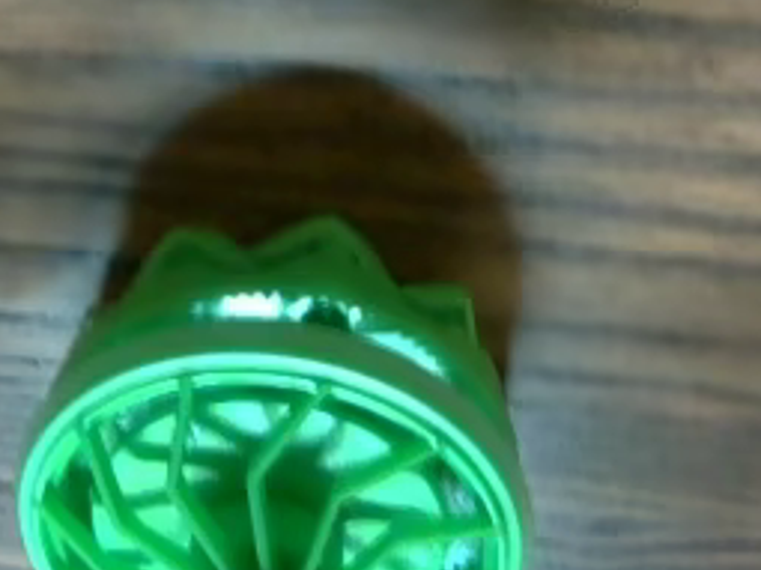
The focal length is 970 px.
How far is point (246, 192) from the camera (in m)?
0.102
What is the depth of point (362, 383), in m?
0.084
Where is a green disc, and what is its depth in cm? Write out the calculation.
Location: (276, 499)
Opposite edges: (20, 487), (513, 444)
Span in pixels = √((513 − 20)² + (487 − 444)²) = 495 px
Actual span ≈ 4.7 cm
Depth = focal length × actual span ÷ span in pixels = 970 × 4.7 ÷ 495 = 9.2 cm
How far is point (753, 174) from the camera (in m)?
0.097
